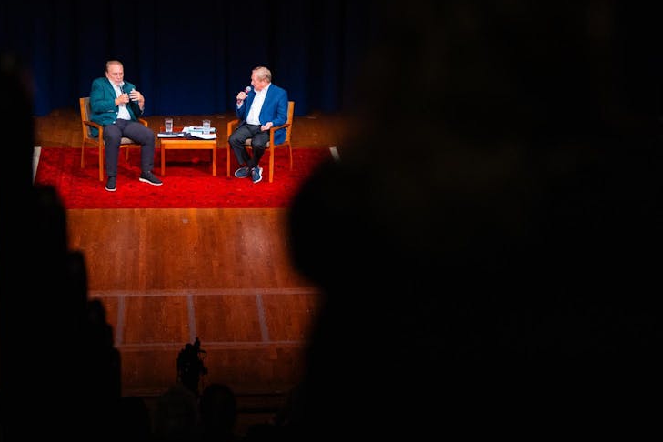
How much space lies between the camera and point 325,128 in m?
11.7

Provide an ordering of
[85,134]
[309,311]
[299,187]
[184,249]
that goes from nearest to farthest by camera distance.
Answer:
[299,187] < [309,311] < [184,249] < [85,134]

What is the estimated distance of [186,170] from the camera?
9721mm

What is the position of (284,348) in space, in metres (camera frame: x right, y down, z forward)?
(-0.26, 0.70, 5.87)

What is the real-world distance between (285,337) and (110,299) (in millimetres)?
1182

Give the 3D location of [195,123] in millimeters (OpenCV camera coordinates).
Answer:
(-1506, -1079, 11837)

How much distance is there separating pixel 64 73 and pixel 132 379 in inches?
272

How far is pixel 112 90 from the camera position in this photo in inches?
355

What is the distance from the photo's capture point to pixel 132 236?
7749 millimetres

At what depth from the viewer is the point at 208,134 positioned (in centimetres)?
940

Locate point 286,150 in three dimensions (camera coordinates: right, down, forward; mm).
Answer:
(-455, -705, 10725)

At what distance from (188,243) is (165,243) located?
0.17 metres

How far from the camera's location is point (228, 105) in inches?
474

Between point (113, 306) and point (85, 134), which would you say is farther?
point (85, 134)

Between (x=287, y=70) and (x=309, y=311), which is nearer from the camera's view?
(x=309, y=311)

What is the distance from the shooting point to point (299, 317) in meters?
6.33

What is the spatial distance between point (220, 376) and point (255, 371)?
184 millimetres

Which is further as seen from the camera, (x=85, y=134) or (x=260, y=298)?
(x=85, y=134)

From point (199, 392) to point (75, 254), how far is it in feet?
14.7

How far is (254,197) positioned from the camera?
890 centimetres

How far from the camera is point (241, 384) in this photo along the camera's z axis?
17.7 ft

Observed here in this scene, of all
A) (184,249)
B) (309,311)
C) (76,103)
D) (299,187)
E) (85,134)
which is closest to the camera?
(299,187)

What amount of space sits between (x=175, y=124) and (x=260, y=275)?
506cm
